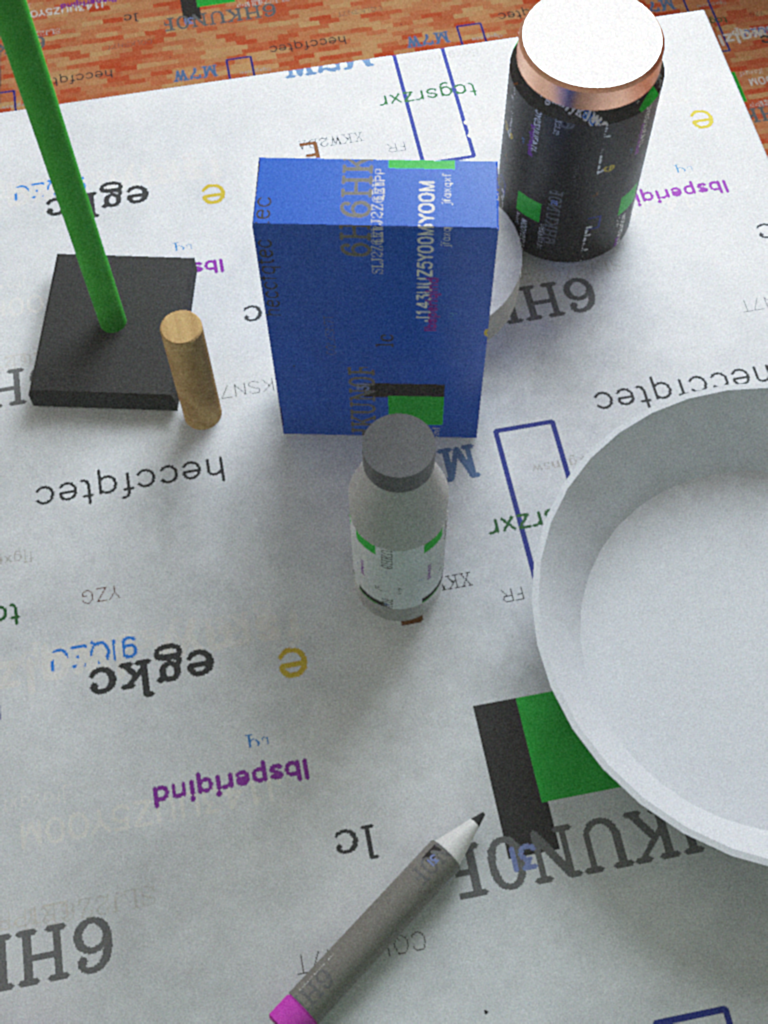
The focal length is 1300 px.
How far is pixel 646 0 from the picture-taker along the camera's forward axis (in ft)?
6.02

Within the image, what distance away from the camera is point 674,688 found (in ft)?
2.01

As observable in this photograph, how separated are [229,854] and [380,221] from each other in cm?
28.6

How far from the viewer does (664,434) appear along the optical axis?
2.110 ft

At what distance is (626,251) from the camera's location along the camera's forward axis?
2.415 ft

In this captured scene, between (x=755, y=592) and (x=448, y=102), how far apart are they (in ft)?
1.17

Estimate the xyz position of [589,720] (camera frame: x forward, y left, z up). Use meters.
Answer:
(0.580, -0.092, -0.093)

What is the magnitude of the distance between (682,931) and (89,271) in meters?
0.42

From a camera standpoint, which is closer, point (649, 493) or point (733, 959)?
point (733, 959)

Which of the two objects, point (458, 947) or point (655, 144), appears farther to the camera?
point (655, 144)

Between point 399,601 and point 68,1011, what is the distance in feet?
0.75

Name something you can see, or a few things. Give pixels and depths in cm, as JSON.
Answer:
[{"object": "jar", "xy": [578, 124], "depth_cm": 63.2}, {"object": "cylinder", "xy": [191, 369], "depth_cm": 63.3}]

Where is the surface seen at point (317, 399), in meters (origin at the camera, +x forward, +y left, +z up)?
(0.651, 0.033, 0.056)

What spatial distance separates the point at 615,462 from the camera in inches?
24.97

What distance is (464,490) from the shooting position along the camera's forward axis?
0.67m

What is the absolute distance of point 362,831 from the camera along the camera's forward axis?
586mm

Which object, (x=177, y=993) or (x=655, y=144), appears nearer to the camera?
(x=177, y=993)

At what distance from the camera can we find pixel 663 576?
0.64m
